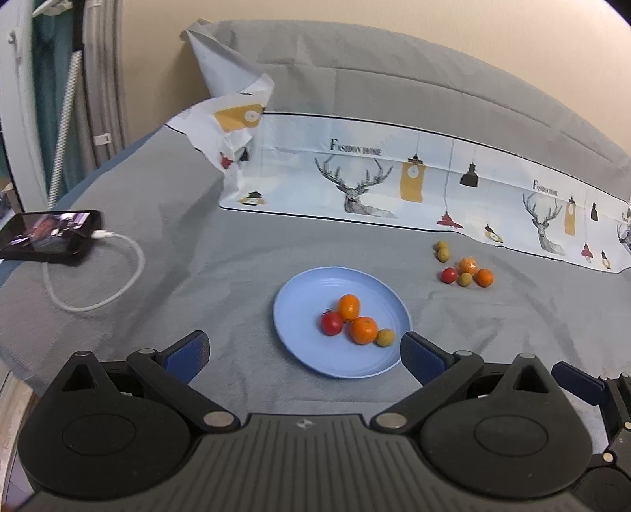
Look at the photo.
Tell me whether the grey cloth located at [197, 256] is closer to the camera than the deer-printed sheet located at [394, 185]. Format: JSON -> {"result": true}
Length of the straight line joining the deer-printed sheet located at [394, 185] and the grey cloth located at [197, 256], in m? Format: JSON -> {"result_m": 0.500}
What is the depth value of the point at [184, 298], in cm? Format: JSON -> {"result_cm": 39.7}
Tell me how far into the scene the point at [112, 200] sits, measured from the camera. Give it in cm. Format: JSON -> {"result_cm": 30.1}
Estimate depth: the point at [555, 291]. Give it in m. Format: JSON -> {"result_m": 0.512}
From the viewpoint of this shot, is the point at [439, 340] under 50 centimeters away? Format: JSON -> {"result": true}
